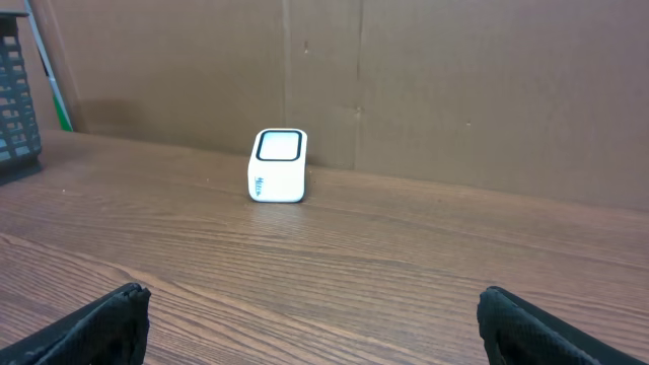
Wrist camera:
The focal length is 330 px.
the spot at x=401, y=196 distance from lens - 0.561 meters.
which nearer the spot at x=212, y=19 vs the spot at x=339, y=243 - The spot at x=339, y=243.
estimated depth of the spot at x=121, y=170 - 0.646 meters.
